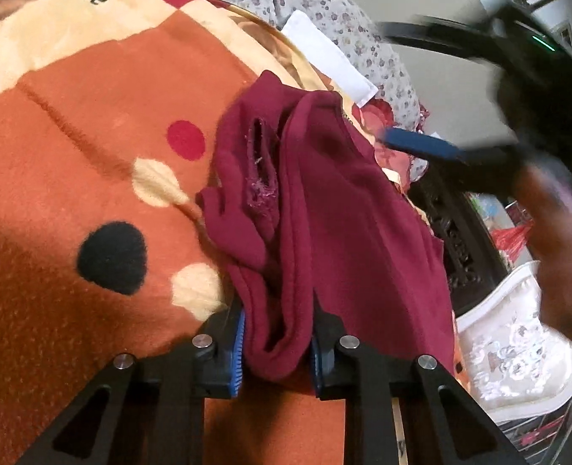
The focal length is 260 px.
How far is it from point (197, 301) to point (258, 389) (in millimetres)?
48

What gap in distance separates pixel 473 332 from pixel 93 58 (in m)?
0.931

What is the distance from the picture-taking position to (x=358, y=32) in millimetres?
706

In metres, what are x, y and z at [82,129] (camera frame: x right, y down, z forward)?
(-0.086, -0.044, 0.079)

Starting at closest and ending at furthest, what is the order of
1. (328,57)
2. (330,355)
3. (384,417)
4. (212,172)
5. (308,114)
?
(384,417) < (330,355) < (212,172) < (308,114) < (328,57)

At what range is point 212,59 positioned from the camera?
17.2cm

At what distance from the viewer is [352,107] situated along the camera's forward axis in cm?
54.8

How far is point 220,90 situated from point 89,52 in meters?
0.104

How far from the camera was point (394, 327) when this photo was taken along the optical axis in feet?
0.488

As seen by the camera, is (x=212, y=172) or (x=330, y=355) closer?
(x=330, y=355)

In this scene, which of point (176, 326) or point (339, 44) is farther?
point (339, 44)

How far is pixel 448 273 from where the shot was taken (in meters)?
1.038

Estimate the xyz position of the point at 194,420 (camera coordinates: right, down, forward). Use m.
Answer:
(-0.022, 0.046, 0.048)

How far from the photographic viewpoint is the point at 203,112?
0.152m

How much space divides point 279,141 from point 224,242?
7.7 cm

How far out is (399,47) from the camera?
96.6 centimetres

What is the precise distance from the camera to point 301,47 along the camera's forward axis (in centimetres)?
64.2

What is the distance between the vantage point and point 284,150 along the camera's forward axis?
0.474ft

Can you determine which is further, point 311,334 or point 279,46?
point 279,46

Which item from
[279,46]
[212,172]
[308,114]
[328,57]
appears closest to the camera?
[212,172]

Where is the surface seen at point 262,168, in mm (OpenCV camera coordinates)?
(-12, -34, 133)

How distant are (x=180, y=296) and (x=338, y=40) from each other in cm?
95.6

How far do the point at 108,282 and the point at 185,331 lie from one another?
34 millimetres
